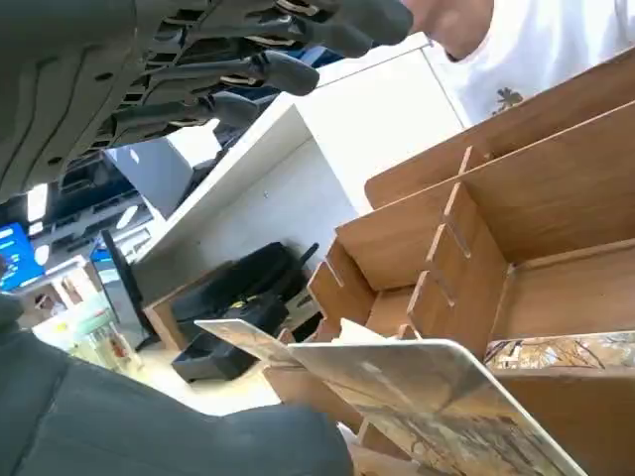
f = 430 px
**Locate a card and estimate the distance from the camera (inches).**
(439, 407), 3.3 inches

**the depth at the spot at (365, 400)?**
4.1 inches.

